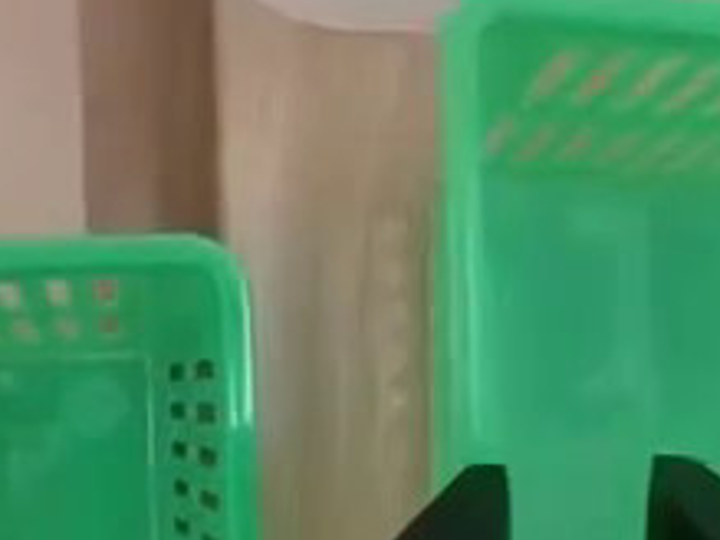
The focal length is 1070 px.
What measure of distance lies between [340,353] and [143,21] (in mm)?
81

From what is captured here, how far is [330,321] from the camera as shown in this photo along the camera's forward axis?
228 mm

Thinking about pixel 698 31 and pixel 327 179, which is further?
pixel 327 179

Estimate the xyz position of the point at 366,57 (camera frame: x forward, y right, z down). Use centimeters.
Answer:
(23.7, 0.2, -4.6)

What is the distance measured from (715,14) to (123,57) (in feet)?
0.417

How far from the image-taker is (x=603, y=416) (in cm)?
20.8

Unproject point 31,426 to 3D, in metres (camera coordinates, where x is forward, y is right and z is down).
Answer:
(0.213, -0.063, 0.031)

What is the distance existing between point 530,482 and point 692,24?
96 millimetres

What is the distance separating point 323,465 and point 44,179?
0.266 feet

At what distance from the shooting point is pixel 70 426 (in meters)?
0.215

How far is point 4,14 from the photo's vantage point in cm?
22.5

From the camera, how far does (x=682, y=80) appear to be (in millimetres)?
167

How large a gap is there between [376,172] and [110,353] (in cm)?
6.8

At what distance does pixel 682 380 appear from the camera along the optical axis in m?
0.212

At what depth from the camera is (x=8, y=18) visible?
0.738 feet

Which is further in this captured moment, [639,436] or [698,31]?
[639,436]

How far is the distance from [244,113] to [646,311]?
94 mm

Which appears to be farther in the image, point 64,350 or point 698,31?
point 64,350

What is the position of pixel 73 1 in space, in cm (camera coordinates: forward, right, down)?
(22.8, -5.8, -5.5)

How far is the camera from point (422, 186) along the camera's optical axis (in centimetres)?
23.5

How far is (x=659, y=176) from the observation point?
0.688ft
